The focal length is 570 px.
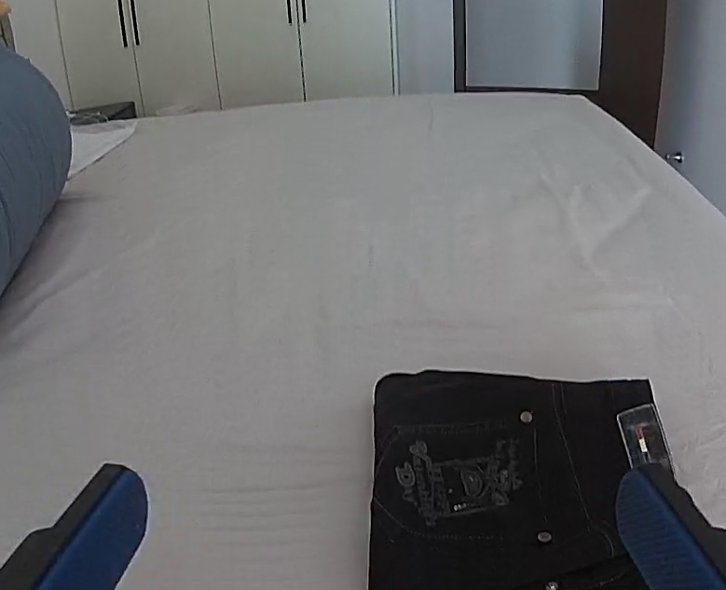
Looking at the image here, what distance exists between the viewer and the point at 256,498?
502 mm

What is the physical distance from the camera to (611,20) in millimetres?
2928

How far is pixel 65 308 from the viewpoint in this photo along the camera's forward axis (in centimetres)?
79.9

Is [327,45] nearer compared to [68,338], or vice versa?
[68,338]

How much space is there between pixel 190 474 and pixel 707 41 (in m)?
2.985

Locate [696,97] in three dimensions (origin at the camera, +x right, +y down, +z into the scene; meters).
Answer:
(1.761, -1.045, 2.522)

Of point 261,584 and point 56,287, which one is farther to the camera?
point 56,287

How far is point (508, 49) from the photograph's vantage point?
359.0cm

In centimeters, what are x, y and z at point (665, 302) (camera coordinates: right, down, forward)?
(41.1, 1.1, 70.0)

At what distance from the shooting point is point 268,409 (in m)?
0.604

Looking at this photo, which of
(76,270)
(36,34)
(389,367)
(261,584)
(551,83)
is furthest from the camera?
(551,83)

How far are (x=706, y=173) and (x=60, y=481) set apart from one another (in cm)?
307.4

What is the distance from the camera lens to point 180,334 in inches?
28.65

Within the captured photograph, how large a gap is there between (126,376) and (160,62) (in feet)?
9.176

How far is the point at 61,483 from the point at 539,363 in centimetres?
53.8

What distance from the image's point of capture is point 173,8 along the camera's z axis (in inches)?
108.69

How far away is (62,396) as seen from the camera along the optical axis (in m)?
0.630

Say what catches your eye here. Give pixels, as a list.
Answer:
- bed (287, 260)
